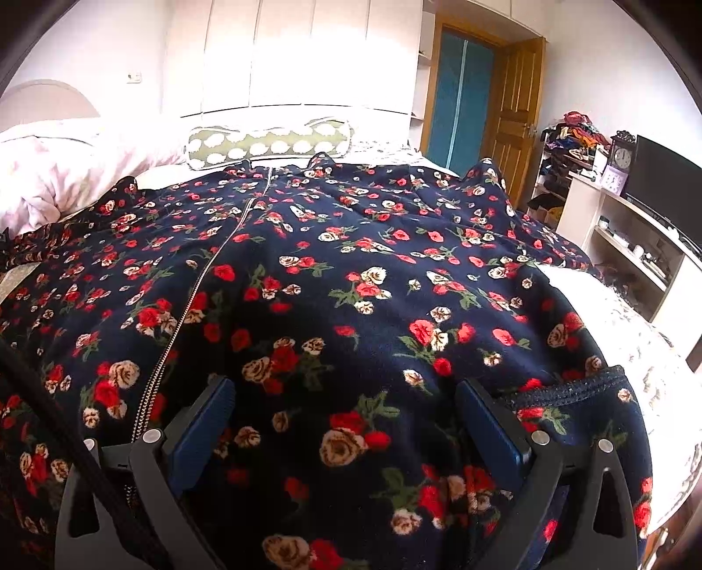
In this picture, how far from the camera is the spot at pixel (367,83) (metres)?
Roughly 1.67 m from the viewpoint.
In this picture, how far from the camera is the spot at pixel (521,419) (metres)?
Roughly 0.10 m from the viewpoint.
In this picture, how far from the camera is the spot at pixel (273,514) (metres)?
Roughly 0.07 m from the viewpoint.
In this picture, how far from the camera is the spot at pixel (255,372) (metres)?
Roughly 0.12 m from the viewpoint.
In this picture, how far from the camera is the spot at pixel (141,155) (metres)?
Roughly 0.53 m from the viewpoint.
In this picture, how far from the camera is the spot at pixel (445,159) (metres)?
Roughly 2.69 m from the viewpoint.
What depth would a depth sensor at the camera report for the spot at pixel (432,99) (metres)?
The depth is 2.00 m.
